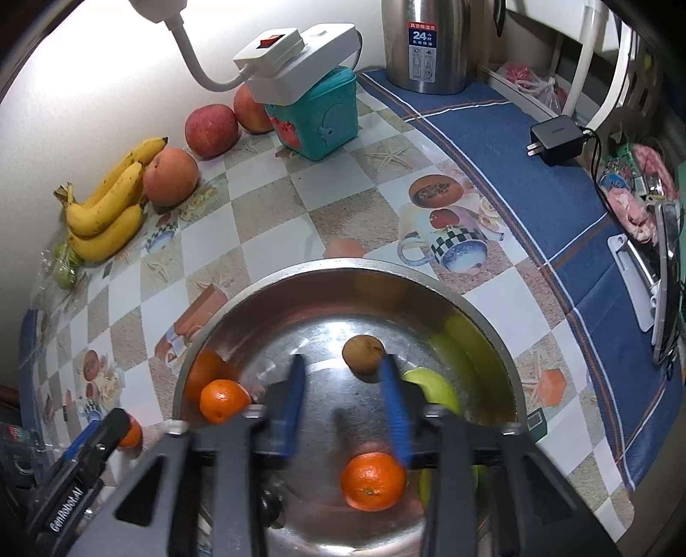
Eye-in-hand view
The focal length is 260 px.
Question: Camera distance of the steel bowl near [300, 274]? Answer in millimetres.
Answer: It's roughly 168 mm from the lens.

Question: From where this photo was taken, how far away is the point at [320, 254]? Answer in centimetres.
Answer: 20.5 cm, roughly.

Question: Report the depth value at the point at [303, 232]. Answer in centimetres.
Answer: Estimated at 21.5 cm.

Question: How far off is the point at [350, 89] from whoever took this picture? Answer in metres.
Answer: That's 0.191 m.

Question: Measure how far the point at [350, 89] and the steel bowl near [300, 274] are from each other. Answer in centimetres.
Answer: About 18.4 cm apart.

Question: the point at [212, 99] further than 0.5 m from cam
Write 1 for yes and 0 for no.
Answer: 0

